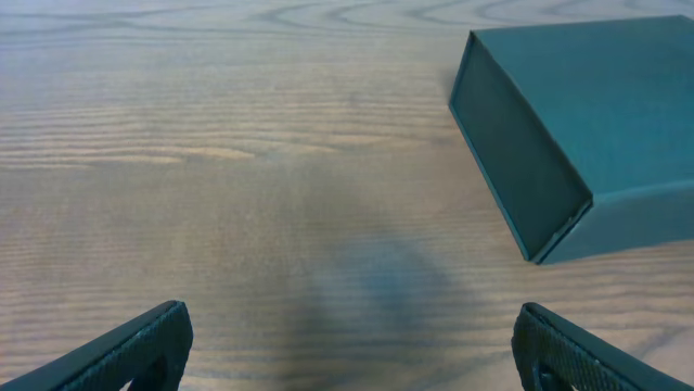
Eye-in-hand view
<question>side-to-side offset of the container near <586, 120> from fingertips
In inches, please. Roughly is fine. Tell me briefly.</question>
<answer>The side-to-side move that centers the gripper on the container near <586, 120> is 6 inches right.</answer>
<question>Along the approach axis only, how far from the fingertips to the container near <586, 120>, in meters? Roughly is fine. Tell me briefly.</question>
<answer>To be level with the container near <586, 120>, the gripper must still advance 0.15 meters.</answer>
